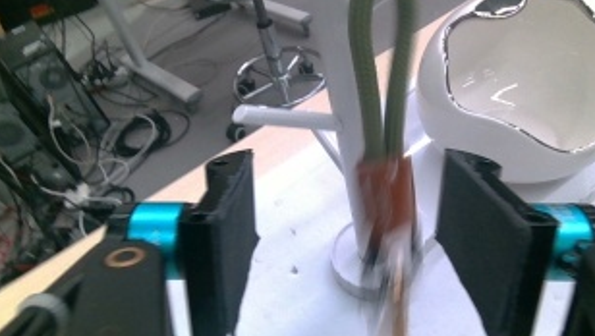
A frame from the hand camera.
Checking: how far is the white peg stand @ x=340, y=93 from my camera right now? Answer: 6.8 in
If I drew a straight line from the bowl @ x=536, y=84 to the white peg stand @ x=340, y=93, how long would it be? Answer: 8.1 in
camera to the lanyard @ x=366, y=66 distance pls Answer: 5.5 in
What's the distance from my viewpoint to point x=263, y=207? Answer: 13.5 in
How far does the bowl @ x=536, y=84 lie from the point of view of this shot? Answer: 11.9 in
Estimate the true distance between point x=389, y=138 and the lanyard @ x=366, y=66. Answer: 1.1 in
